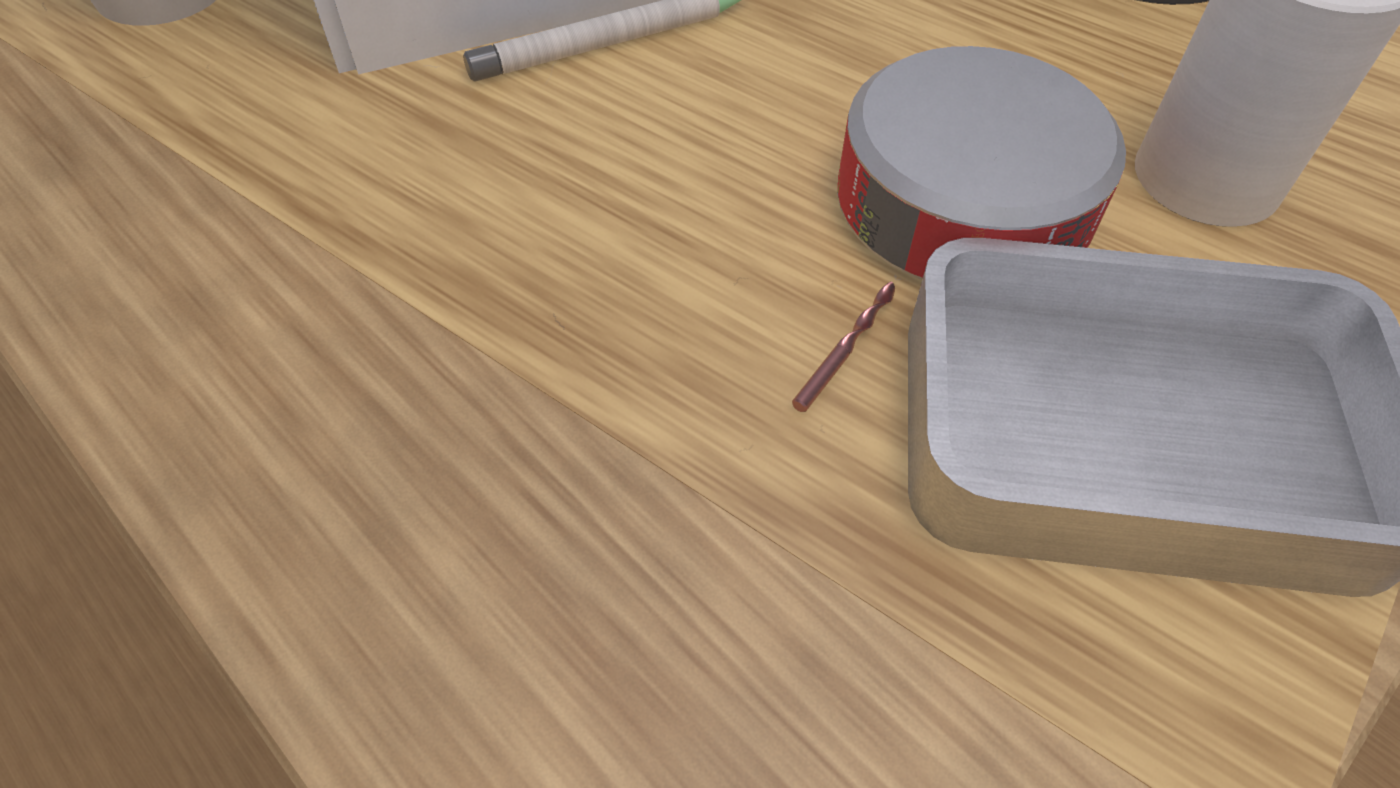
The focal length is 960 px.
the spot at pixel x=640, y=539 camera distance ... 250 mm
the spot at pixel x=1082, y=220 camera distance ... 281 mm
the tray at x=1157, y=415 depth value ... 270 mm
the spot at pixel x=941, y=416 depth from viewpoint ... 240 mm
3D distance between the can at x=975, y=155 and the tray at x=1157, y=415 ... 91 mm
